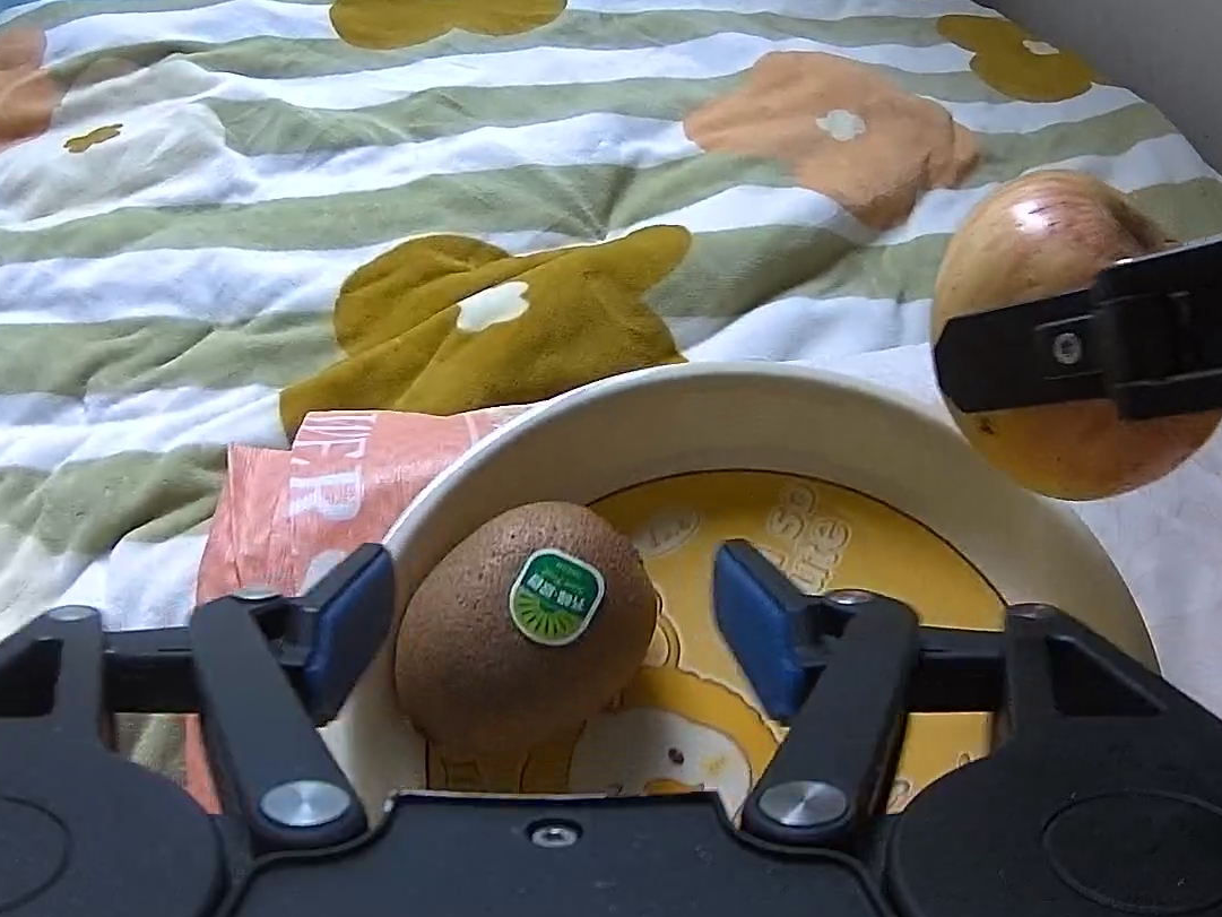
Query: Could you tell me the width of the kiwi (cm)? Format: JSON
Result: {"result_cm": 6.4}
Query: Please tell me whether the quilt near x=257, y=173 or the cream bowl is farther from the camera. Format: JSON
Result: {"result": "quilt"}
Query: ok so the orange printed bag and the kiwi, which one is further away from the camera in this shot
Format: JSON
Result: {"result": "orange printed bag"}
